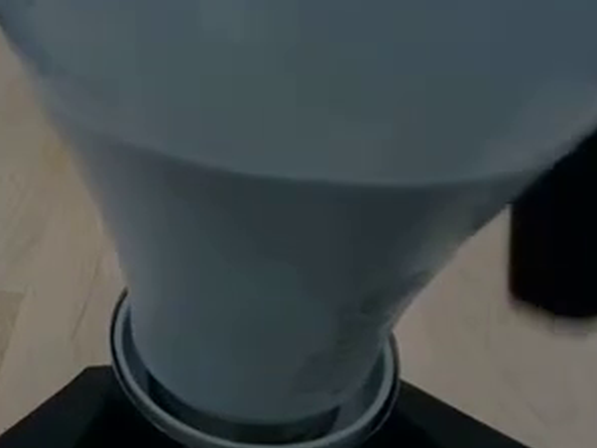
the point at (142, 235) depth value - 5.7 centimetres
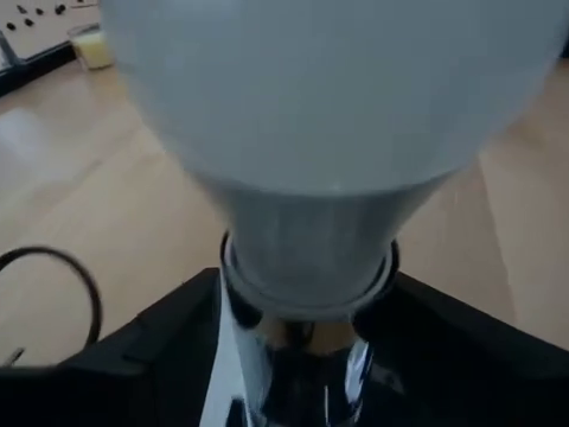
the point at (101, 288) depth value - 18.1 centimetres
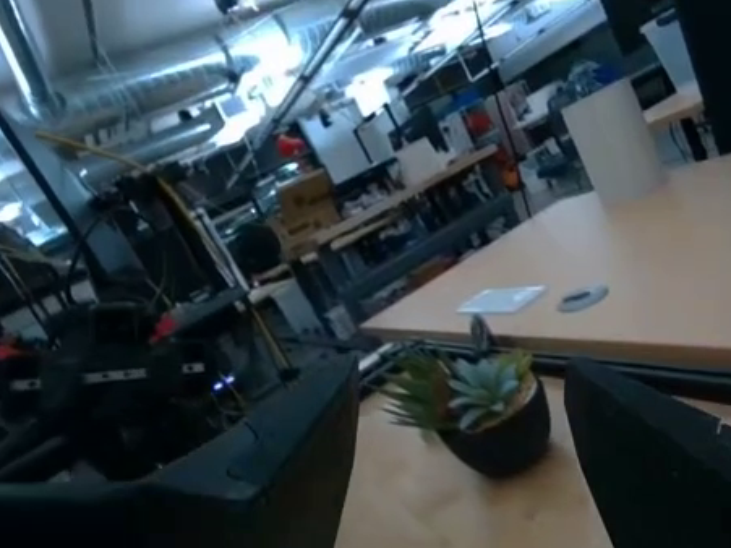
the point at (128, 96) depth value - 427.4 centimetres
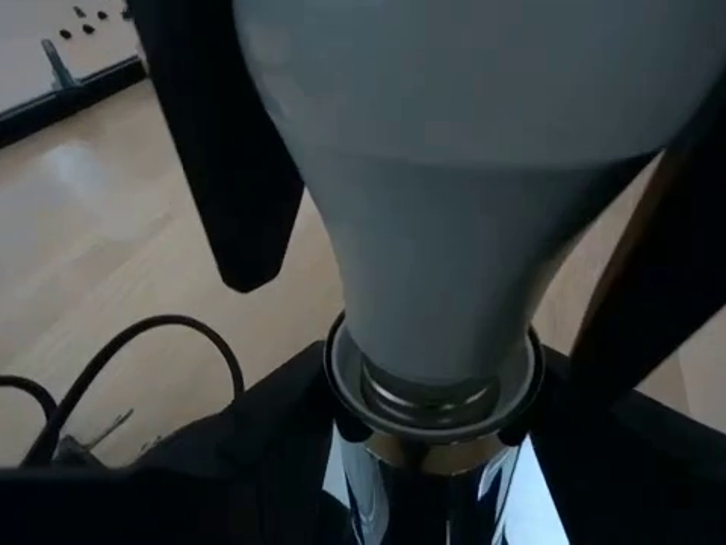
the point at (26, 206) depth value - 32.9 centimetres
